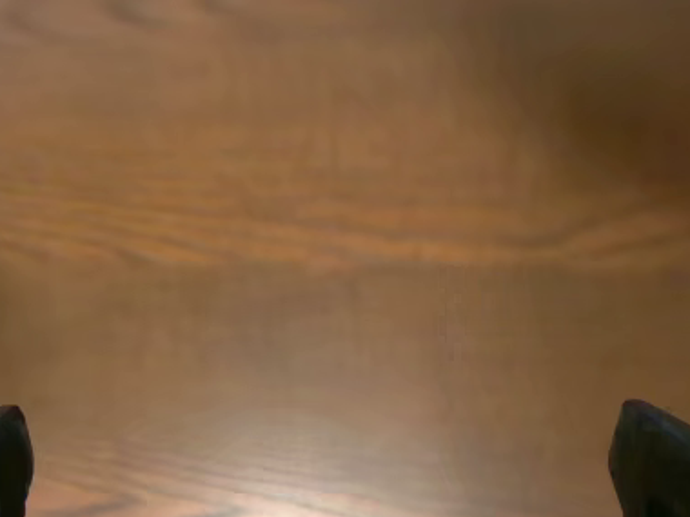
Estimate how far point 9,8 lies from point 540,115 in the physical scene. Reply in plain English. Looks like 0.517 m.
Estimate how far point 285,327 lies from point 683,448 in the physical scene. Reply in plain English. My estimate is 0.378 m.
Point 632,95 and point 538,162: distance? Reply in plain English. Just about 0.085 m.
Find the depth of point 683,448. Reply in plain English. I'd say 0.081 m.
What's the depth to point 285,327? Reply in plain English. 0.447 m from the camera.
